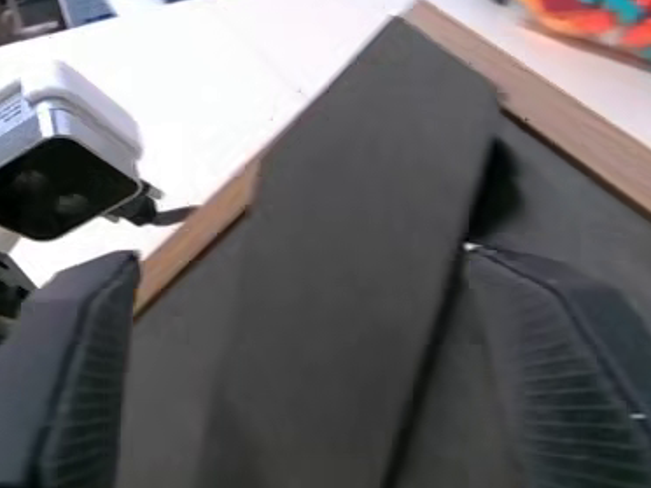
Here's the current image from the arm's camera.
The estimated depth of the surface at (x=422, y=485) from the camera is 4.5 inches.
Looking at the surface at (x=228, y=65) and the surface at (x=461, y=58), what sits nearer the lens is the surface at (x=461, y=58).
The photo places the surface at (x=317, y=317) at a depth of 5.3 inches.
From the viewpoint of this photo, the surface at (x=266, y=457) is 4.9 inches away.
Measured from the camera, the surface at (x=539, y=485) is 3.4 inches away.
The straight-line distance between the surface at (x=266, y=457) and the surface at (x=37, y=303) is 2.4 inches.
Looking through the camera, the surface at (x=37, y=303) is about 3.1 inches away.
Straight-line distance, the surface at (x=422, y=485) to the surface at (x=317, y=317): 1.4 inches.
